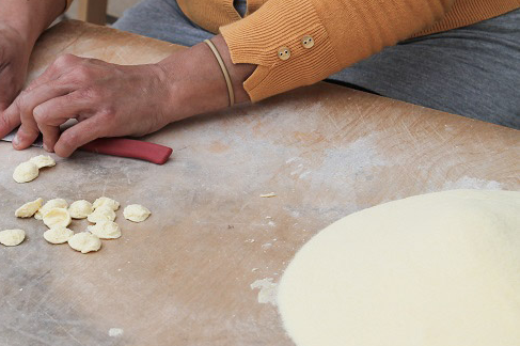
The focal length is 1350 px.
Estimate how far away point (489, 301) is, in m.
0.980
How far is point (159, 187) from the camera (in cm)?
118.3
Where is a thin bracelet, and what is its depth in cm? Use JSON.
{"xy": [223, 71], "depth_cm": 125.9}
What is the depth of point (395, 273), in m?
1.013
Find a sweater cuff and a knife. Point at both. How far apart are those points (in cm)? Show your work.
Sweater cuff: at (282, 45), depth: about 124.1 cm
Knife: at (119, 147), depth: about 123.0 cm
Difference in the image plane: about 17.8 cm
Depth difference = 124.1 - 123.0 = 1.1 cm
Distance = sqrt(difference in the image plane^2 + depth difference^2) = sqrt(17.8^2 + 1.1^2) = 17.8 cm
